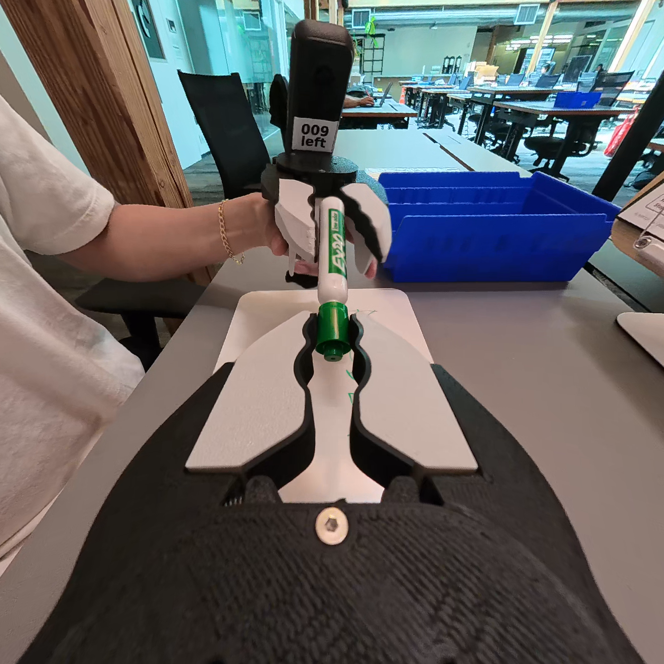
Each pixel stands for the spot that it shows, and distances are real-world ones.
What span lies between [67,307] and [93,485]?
193 mm

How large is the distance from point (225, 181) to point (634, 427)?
4.716 ft

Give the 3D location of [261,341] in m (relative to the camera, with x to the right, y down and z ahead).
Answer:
(-0.026, 0.004, 0.105)

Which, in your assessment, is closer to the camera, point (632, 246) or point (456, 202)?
point (632, 246)

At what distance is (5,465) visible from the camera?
0.221m

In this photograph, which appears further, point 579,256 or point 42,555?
point 579,256

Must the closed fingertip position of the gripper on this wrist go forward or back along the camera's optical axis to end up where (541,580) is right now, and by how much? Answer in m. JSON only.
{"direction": "back", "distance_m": 0.101}

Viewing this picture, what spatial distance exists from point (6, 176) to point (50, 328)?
14.8 centimetres

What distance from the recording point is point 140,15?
3184 millimetres

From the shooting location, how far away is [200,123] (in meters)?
1.114

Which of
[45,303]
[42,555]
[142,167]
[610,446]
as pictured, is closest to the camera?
[42,555]

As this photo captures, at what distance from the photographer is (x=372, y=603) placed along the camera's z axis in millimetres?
41

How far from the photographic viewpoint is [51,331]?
0.888ft

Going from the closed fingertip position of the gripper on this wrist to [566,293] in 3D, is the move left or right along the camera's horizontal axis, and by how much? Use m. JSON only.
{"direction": "right", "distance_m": 0.331}

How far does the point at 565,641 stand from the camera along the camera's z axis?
0.038 m

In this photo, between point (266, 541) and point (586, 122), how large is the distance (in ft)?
13.174

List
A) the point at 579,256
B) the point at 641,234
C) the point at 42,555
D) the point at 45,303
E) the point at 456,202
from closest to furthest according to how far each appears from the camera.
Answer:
the point at 42,555 → the point at 45,303 → the point at 641,234 → the point at 579,256 → the point at 456,202

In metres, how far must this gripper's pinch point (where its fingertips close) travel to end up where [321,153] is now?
0.199

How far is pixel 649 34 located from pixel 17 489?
791.4 centimetres

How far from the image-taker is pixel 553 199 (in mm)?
456

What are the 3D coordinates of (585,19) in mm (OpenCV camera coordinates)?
(4145, -5106, 4558)

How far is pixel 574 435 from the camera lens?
23.7cm

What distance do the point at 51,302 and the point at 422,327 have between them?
15.42 inches

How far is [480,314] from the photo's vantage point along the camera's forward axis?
0.361m

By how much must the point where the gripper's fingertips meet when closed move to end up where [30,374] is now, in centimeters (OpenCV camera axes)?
(-25.6, 4.3, 9.2)

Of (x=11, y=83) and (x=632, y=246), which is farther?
(x=11, y=83)

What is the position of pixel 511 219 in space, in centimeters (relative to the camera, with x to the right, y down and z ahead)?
(21.8, -13.7, 33.8)
